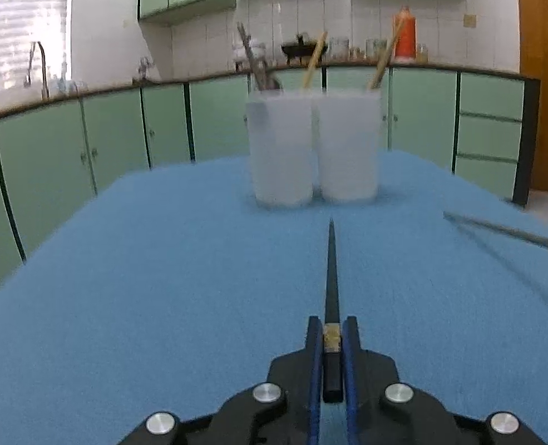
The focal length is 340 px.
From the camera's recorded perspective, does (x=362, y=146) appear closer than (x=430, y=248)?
No

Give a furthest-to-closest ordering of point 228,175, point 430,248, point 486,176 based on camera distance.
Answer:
1. point 486,176
2. point 228,175
3. point 430,248

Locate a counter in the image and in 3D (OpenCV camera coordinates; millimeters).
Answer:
(52, 148), at (-1004, -337, 1271)

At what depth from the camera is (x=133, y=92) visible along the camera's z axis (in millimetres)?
1707

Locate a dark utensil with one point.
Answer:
(258, 68)

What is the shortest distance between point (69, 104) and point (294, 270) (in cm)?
156.1

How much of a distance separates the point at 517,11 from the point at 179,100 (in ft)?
7.75

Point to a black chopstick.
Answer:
(331, 270)

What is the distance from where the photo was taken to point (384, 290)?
0.21 meters

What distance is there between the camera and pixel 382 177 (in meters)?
0.47

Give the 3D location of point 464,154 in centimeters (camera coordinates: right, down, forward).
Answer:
(100.9, -38.8, 162.0)

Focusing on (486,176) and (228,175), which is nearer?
(228,175)

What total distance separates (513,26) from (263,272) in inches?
97.90

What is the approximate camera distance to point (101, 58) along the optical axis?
1.98 metres

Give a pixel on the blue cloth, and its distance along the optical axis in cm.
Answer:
(134, 270), 27.2 cm

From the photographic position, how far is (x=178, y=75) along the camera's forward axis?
8.936 ft

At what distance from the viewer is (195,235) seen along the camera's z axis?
32.5cm

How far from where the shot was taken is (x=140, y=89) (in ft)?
5.75

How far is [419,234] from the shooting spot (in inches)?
11.27

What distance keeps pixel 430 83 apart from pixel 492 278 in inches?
66.41

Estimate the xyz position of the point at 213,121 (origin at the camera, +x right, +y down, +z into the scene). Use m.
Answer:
(-0.405, -0.656, 2.156)
